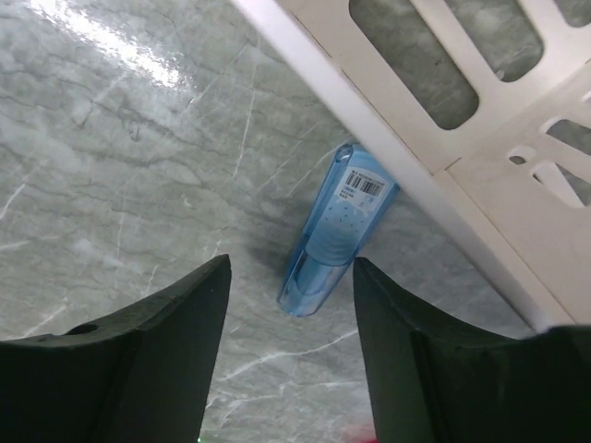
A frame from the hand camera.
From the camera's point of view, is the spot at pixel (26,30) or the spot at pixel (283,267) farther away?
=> The spot at pixel (283,267)
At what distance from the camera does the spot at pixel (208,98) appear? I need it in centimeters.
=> 13.2 centimeters
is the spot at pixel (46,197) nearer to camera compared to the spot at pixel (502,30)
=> Nope
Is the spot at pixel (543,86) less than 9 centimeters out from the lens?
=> Nope
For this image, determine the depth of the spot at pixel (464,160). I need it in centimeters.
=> 13.0 centimeters
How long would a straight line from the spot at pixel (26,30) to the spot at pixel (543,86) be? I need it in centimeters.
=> 17.7 centimeters
